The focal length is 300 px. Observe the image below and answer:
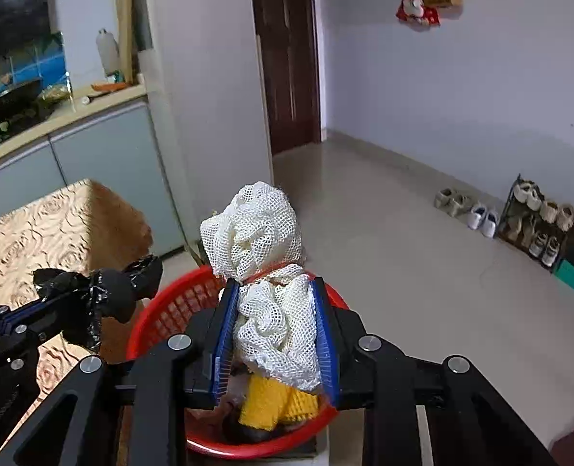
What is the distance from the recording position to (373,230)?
1.40 meters

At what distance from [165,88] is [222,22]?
25.6 cm

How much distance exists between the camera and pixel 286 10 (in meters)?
1.58

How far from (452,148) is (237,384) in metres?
1.70

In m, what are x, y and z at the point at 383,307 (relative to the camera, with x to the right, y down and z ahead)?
(0.359, 0.281, 1.043)

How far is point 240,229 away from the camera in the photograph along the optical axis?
121 millimetres

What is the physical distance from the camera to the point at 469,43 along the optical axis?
3.539 feet

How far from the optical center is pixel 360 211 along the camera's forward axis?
5.007 feet

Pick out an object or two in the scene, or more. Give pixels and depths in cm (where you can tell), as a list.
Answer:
- red basket (167, 309): 28.2 cm
- shoe rack (533, 221)

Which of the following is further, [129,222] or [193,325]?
[129,222]

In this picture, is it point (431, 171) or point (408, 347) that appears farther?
point (431, 171)

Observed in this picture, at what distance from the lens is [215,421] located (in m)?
0.27

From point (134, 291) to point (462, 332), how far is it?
1095mm

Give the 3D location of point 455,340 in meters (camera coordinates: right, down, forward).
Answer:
(0.599, 0.388, 0.887)

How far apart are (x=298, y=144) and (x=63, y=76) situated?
171.9cm

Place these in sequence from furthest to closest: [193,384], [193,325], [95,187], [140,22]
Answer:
[140,22] > [95,187] > [193,325] > [193,384]

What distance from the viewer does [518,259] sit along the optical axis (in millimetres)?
1120

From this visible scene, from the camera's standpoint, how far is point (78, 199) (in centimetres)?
45.3
